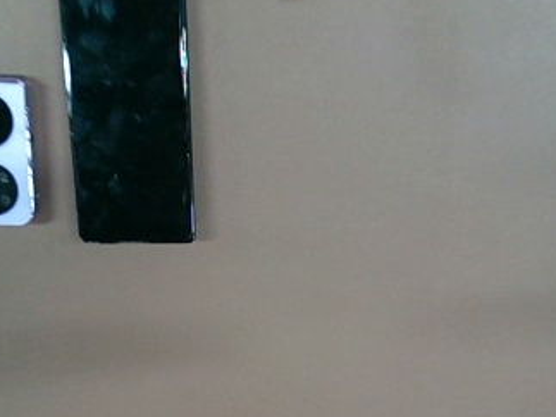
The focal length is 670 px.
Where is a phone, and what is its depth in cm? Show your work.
Location: (124, 18)
Opposite edges: (69, 108), (187, 103)
Size in the image = √((187 − 69)² + (108 − 103)²) = 118 px
True size ≈ 7.0 cm
Distance = focal length × true size ÷ size in the image = 670 × 7.0 ÷ 118 = 39.7 cm
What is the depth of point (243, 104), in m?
0.402
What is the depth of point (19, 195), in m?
0.399
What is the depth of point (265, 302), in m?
0.441
